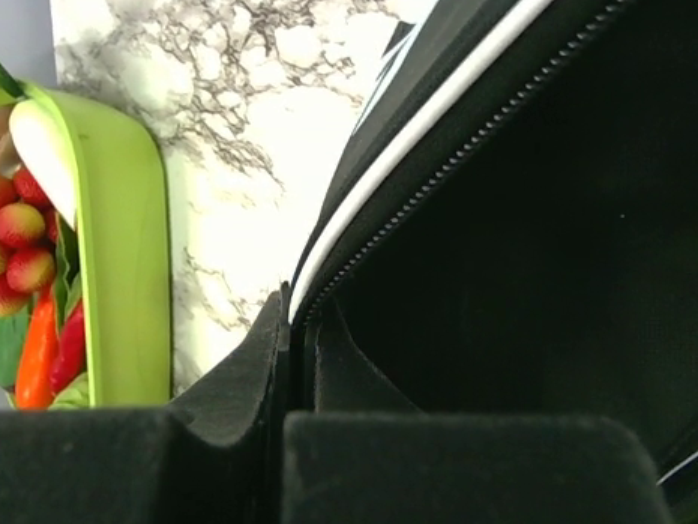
Is the bag at [560, 230] inside 0.3 m of the manipulator's finger tips?
(A) No (B) Yes
B
